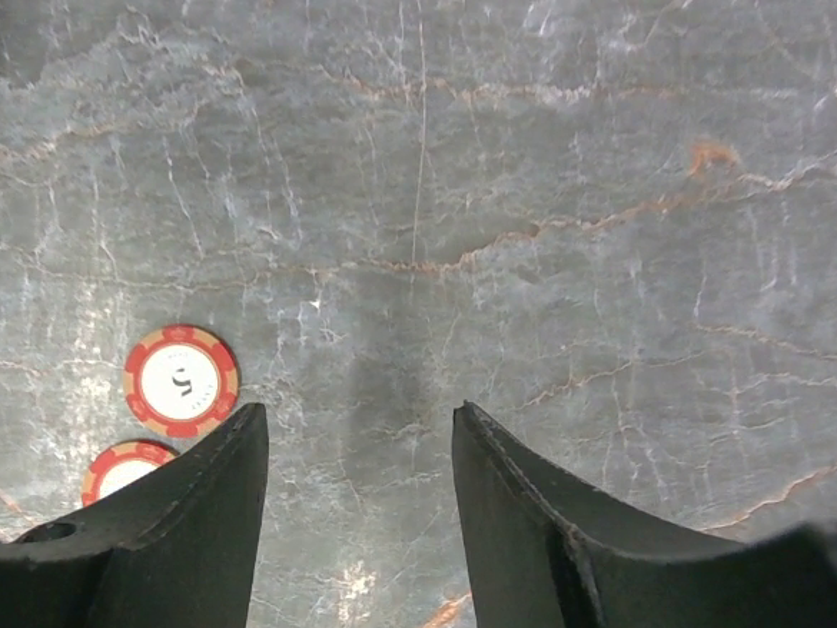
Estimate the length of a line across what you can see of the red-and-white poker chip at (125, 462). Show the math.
Actual size: about 3.1 cm
Edge pixels: (83, 485), (159, 445)
Apparent size = sqrt((159 - 83)^2 + (485 - 445)^2) = 86 px
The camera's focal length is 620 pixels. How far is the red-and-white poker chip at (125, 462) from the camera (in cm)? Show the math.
Depth = focal length * actual size / apparent size = 620 * 3.1 / 86 = 22.3 cm
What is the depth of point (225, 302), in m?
0.22
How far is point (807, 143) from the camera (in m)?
0.23
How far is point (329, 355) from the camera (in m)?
0.22
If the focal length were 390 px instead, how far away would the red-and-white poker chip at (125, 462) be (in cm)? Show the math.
Depth = focal length * actual size / apparent size = 390 * 3.1 / 86 = 14.1 cm
